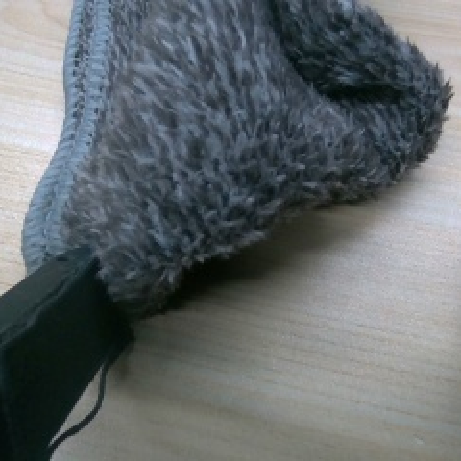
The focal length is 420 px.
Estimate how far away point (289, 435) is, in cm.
9.0
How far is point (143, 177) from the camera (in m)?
0.07
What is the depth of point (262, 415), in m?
0.09
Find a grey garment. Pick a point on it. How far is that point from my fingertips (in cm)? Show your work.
Where the fingertips would meet: pixel (312, 254), depth ≈ 11.2 cm
Grey garment: pixel (256, 108), depth ≈ 6.9 cm
Forward = object depth - fingertip depth = 6.9 - 11.2 = -4.3 cm
Right of the fingertips ≈ -1.3 cm
Down from the fingertips ≈ -2.7 cm
Straight-line distance = √(forward² + right² + down²) = √((-4.3)² + (-1.3)² + (-2.7)²) = 5.2 cm
